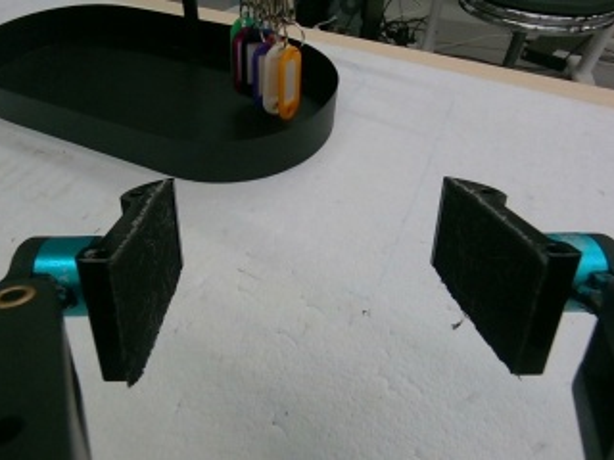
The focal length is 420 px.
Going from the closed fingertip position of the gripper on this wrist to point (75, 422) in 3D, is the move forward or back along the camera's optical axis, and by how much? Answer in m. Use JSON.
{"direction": "back", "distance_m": 0.064}

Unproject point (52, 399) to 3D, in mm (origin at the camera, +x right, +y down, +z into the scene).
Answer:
(-31, 21, 49)

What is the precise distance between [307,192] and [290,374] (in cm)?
11.2

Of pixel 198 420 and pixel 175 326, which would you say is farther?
pixel 175 326

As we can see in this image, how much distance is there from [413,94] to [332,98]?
9.8cm

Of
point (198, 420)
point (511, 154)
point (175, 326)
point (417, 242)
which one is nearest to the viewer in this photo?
point (198, 420)

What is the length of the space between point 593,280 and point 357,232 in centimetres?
14.8

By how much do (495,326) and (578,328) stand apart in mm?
134

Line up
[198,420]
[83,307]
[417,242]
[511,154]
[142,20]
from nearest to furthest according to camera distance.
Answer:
1. [83,307]
2. [198,420]
3. [417,242]
4. [511,154]
5. [142,20]

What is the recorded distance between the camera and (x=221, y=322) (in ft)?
0.604

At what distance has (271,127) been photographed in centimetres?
29.0

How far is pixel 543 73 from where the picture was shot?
1.741 m

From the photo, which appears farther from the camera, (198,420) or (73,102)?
(73,102)

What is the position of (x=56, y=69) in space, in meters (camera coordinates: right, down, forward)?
(-0.214, -0.137, 0.339)

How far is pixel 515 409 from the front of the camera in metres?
0.167

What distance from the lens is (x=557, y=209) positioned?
9.74 inches

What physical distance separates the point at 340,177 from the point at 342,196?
0.68 inches

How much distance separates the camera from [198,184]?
0.247m

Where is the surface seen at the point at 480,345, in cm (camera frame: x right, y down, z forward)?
(7.4, 5.0, 18.4)

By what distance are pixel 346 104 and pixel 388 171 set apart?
0.082 m

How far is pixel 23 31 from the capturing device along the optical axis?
0.343 metres

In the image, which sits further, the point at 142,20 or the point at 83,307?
the point at 142,20

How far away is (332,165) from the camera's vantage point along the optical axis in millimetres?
265

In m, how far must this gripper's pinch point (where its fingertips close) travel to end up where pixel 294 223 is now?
0.117

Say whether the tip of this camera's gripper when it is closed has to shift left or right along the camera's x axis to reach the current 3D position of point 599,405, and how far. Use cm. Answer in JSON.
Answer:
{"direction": "right", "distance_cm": 4.6}

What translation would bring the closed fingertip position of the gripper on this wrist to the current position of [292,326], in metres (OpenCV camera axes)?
(-0.006, 0.037, 0.073)

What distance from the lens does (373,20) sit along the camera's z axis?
1.677m
